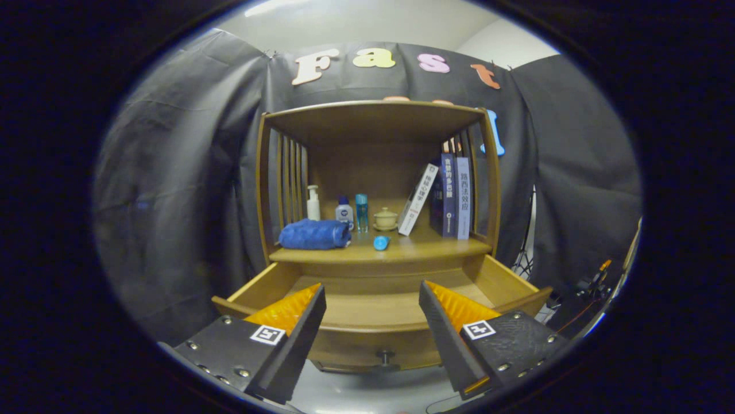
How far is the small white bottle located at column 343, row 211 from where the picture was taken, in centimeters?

64.7 cm.

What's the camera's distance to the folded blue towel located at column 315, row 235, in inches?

17.0 in.

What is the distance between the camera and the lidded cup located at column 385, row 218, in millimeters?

612 mm.

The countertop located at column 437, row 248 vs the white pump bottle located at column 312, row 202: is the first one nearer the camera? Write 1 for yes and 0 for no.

1

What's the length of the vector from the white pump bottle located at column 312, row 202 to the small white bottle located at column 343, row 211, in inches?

4.4 in.

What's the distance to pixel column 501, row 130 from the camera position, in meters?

0.741 m.

